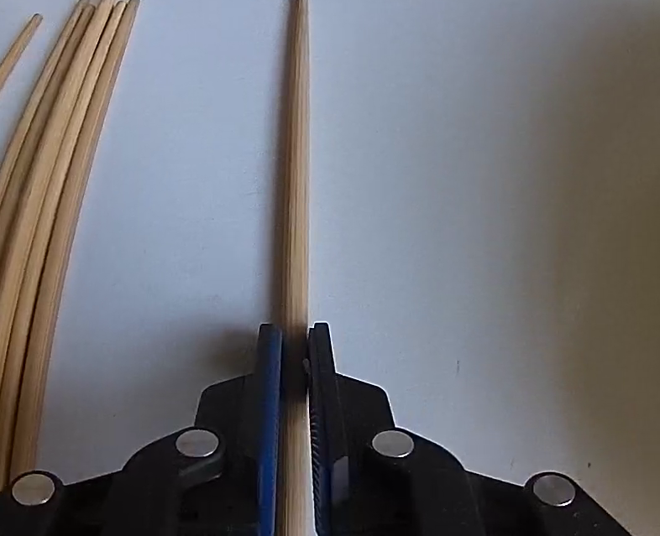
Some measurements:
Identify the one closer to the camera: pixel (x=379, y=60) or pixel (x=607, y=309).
pixel (x=607, y=309)
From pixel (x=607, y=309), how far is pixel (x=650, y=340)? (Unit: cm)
about 1.8 cm
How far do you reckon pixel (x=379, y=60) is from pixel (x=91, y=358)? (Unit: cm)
about 13.0 cm
